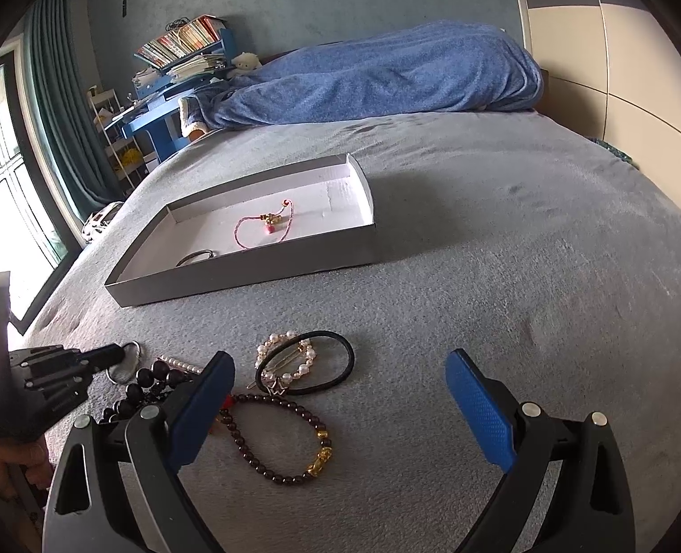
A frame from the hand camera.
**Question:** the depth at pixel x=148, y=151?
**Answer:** 161.4 centimetres

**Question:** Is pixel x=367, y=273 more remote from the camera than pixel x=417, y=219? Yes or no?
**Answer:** no

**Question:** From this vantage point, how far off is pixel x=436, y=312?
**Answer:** 17.8 centimetres

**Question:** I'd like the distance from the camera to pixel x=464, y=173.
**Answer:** 34.0 centimetres

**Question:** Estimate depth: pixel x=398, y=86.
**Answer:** 74.5 centimetres

